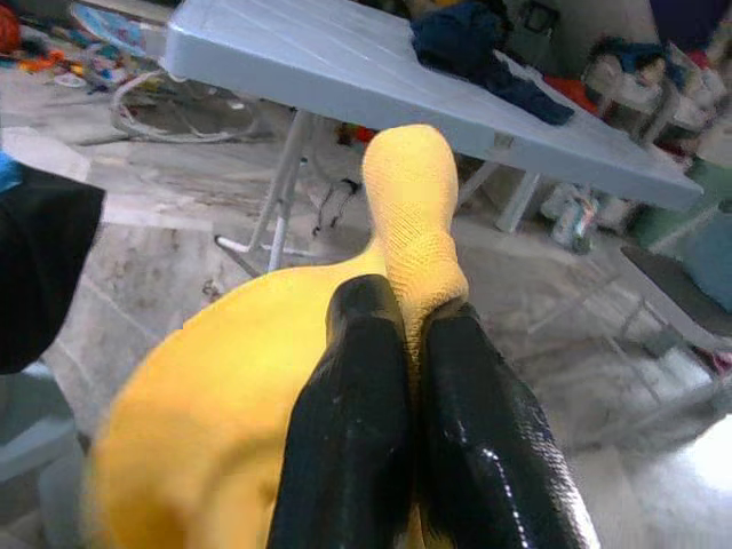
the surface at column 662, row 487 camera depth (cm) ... 112.8
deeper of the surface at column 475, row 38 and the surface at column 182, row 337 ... surface at column 475, row 38
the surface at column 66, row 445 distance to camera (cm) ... 55.2
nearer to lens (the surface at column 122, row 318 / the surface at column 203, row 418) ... surface at column 203, row 418
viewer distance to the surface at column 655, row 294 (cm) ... 110.4
